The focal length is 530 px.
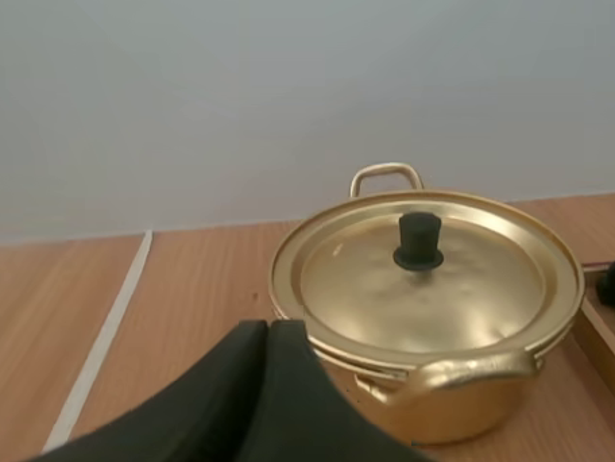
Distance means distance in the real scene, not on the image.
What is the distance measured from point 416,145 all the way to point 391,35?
0.330 feet

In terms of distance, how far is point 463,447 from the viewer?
0.272m

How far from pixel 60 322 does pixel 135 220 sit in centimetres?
13.6

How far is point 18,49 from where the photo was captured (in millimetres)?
426

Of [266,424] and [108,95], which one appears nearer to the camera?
[266,424]

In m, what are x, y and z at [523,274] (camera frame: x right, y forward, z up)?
(0.119, 0.282, -0.024)

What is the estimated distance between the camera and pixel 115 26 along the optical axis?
42.0cm

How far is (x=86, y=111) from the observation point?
0.454 metres

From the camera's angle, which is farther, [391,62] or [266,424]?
[391,62]

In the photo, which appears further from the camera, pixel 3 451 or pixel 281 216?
pixel 281 216

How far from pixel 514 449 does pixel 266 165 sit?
12.34 inches

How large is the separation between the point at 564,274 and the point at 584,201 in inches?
10.37

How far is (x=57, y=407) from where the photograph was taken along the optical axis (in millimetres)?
325

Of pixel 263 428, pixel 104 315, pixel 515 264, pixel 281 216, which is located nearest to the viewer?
pixel 263 428

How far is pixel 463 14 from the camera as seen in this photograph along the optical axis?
42.1 cm

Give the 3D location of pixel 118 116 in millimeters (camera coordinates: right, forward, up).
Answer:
(-162, 457, 98)

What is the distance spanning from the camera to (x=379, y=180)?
1.618 feet

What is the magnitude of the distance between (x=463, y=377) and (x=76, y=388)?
25.2 cm

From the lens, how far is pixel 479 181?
496 millimetres

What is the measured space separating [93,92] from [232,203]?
0.152 m

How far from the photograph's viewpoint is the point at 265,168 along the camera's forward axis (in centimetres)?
48.6

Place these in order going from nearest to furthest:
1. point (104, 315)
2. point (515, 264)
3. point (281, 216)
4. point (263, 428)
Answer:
point (263, 428), point (515, 264), point (104, 315), point (281, 216)

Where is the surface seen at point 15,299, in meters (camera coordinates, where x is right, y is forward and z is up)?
(-0.235, 0.433, -0.055)
